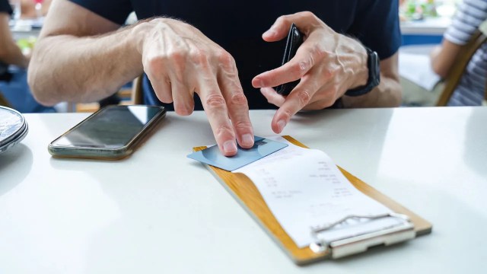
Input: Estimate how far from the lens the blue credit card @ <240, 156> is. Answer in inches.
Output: 25.8
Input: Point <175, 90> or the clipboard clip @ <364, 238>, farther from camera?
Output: point <175, 90>
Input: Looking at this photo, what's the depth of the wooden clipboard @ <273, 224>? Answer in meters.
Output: 0.540
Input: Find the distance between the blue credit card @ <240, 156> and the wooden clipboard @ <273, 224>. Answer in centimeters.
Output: 12.9
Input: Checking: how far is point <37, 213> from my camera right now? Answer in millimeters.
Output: 571
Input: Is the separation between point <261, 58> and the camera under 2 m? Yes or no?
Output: Yes.
